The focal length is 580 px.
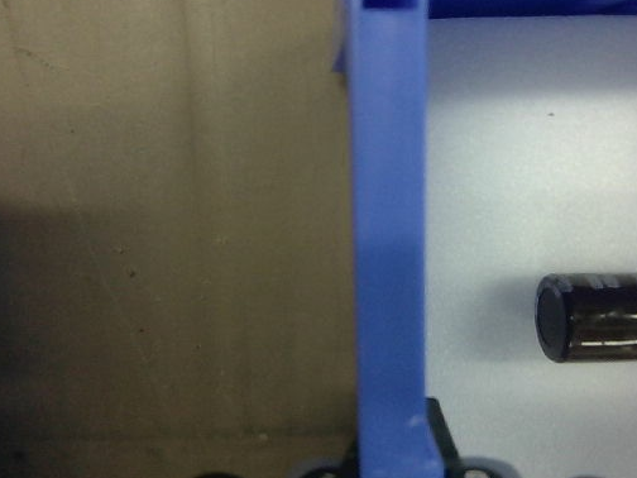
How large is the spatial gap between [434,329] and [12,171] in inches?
7.03

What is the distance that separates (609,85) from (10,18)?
22.7 centimetres

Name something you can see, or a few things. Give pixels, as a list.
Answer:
- black cylinder (616, 318)

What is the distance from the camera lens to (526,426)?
0.793 ft

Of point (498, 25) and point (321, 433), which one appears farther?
point (321, 433)

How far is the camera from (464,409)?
24.1cm

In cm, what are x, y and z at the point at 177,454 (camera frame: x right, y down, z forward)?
(-6.2, 9.5, 26.4)

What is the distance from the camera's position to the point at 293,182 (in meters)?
0.234

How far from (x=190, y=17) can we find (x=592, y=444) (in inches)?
9.39

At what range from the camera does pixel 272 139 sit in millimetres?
231

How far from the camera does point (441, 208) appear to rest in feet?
0.741

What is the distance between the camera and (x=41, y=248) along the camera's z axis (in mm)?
245

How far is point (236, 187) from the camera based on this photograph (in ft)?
0.773

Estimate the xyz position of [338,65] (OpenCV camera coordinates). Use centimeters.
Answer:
(0.7, -6.6, 21.9)

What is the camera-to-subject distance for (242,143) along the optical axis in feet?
0.759

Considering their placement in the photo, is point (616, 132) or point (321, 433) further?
point (321, 433)

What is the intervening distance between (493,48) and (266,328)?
5.66 inches
